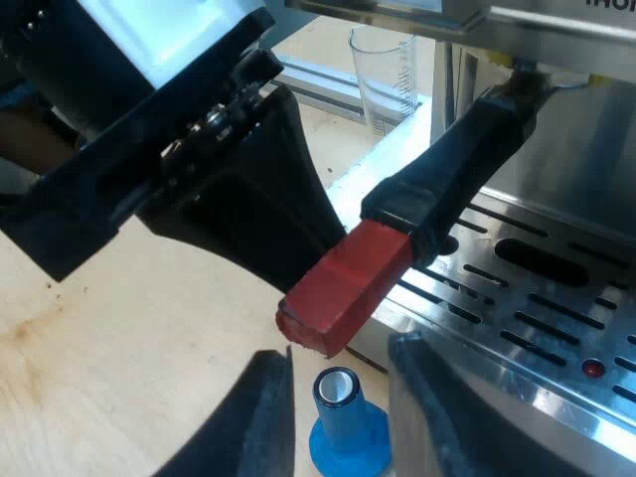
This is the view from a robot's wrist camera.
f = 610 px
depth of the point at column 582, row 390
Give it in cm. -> 30 centimetres
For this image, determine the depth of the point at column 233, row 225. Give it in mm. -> 197 millimetres
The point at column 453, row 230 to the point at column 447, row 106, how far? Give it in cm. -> 8 centimetres
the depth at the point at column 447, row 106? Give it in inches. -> 15 inches
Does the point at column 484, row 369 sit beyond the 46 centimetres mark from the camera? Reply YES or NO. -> NO
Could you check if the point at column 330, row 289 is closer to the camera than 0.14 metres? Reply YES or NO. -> NO
